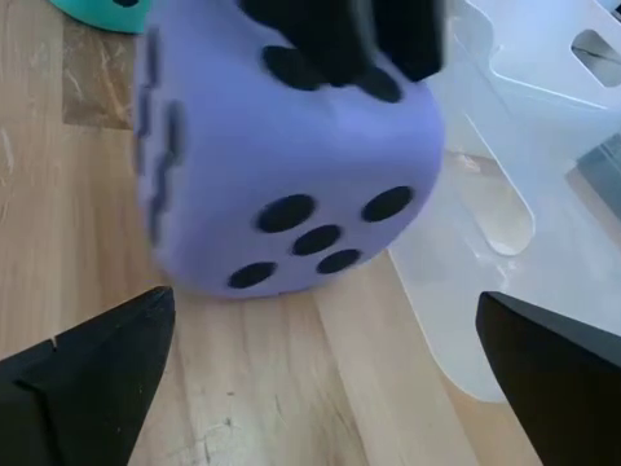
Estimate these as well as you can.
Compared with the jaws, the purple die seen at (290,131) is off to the left.
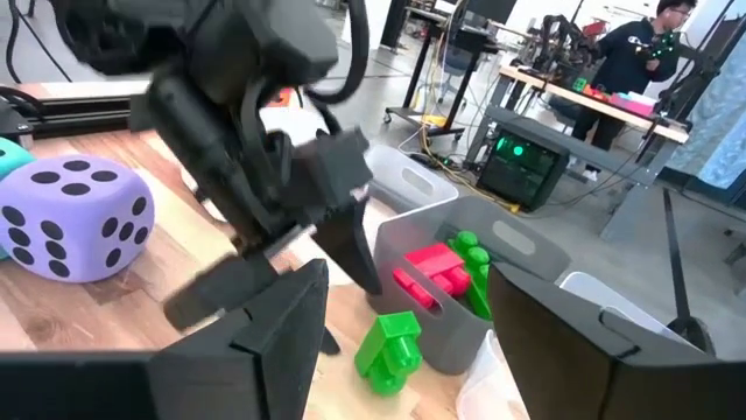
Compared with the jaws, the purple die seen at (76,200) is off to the left.
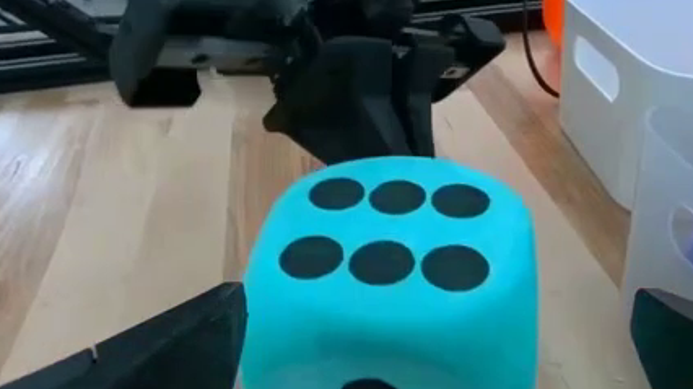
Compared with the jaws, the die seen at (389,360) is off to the left.
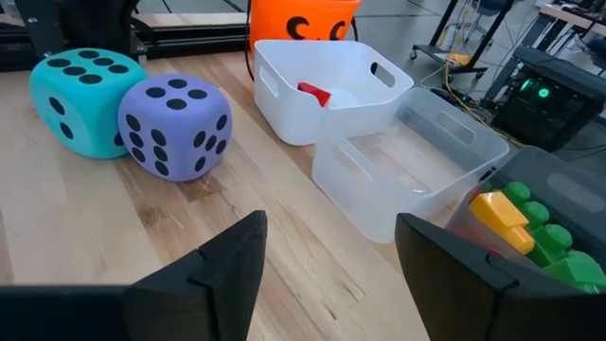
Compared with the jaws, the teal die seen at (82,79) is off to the left.
